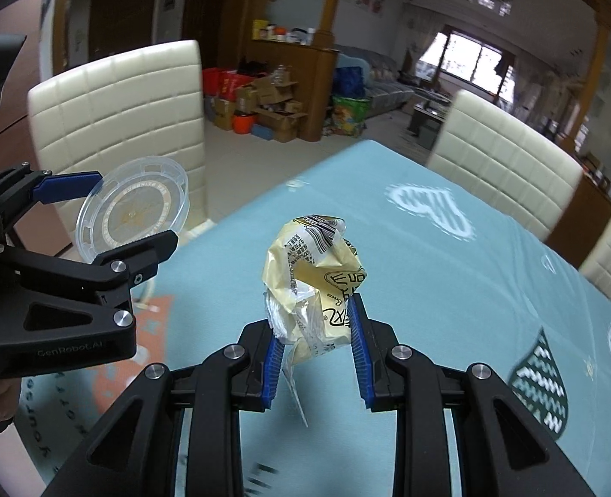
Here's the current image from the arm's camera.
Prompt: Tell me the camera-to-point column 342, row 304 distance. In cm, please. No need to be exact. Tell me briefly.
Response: Looks like 10 centimetres.

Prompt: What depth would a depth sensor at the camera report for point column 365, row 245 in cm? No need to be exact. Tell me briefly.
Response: 32 centimetres or so.

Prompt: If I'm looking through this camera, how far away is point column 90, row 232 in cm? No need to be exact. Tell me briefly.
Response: Maybe 13 centimetres.

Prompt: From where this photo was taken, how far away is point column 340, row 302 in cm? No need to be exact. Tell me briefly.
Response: It's about 10 centimetres away.

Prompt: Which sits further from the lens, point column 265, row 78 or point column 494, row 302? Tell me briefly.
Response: The more distant is point column 265, row 78.

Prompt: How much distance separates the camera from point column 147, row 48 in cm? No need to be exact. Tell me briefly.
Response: Depth: 35 centimetres.

